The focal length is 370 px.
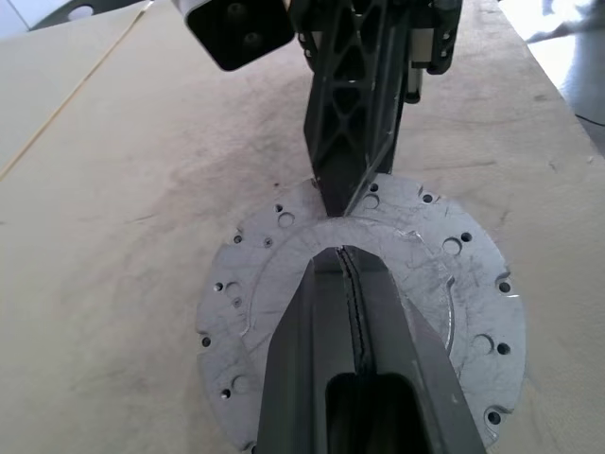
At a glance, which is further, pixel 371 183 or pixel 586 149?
pixel 586 149

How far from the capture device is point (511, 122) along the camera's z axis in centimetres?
21.8

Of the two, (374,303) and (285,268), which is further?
(285,268)

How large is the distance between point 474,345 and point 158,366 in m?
0.135

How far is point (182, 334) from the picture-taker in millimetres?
175

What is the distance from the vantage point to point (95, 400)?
0.538 ft

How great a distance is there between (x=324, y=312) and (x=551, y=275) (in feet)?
0.448

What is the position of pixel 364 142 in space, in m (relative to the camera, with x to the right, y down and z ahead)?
(0.018, -0.025, 0.109)

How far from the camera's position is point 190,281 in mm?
193

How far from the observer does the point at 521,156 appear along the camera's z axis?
7.91 inches

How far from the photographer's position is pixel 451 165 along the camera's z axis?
207 mm

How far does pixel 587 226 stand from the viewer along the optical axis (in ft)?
0.547

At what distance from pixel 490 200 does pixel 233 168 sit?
15.3 centimetres

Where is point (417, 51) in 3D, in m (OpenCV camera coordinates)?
(0.040, -0.062, 0.129)

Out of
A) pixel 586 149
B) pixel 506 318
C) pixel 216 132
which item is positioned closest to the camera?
pixel 506 318

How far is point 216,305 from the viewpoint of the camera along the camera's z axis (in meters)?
0.111

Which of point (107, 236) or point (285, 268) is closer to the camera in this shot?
point (285, 268)

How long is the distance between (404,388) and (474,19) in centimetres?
33.2

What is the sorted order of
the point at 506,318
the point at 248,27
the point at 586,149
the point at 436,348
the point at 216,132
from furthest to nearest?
the point at 216,132 > the point at 586,149 > the point at 248,27 > the point at 506,318 > the point at 436,348

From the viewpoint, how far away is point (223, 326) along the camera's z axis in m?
0.106

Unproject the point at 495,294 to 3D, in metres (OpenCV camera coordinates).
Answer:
(0.051, 0.018, 0.099)

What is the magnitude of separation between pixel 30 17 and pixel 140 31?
570mm

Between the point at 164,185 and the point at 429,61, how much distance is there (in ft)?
0.595
